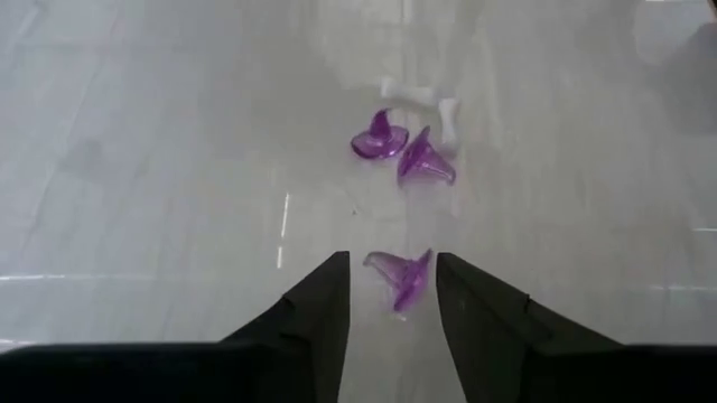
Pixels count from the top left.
Guess how far the spot at pixel column 404, row 111 is from the lens. No need to be exact.
16 cm.

Is the spot at pixel column 376, row 381 at less than 9 cm from the camera?
Nope.

Tell me the distance from the camera to the spot at pixel column 221, row 80. No need to be exact.
17 cm.

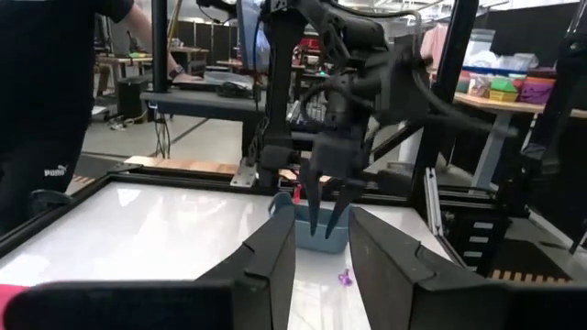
Guess how far the spot at pixel column 347, row 201 is from the lens. No need to be exact.
37 cm.

Is the spot at pixel column 217, row 97 at less than 210 cm from the camera?
Yep.

Tell me the distance from the camera to the spot at pixel column 330, row 186. No need to be exact.
71 cm.

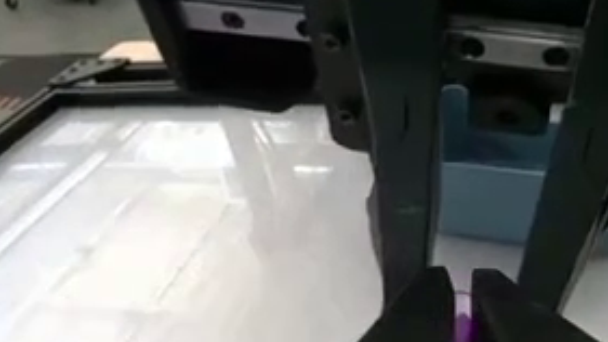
Guess how far the spot at pixel column 485, row 334 is from the lens. No need to be exact.
9 cm.

Is the spot at pixel column 539, row 156 at less than 80 cm from the camera?
Yep.

Tell me the distance from the camera to the spot at pixel column 217, row 11. No need to be exact.
18 cm.

